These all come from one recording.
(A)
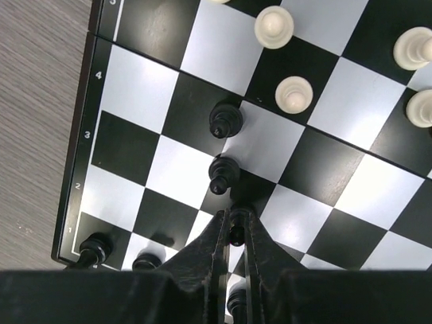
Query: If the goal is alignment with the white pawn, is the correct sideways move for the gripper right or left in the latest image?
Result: Right.
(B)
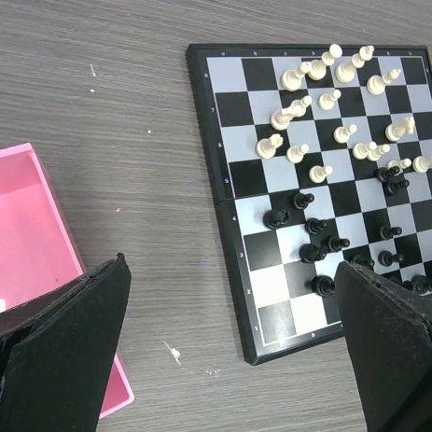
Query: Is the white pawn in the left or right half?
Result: Right.
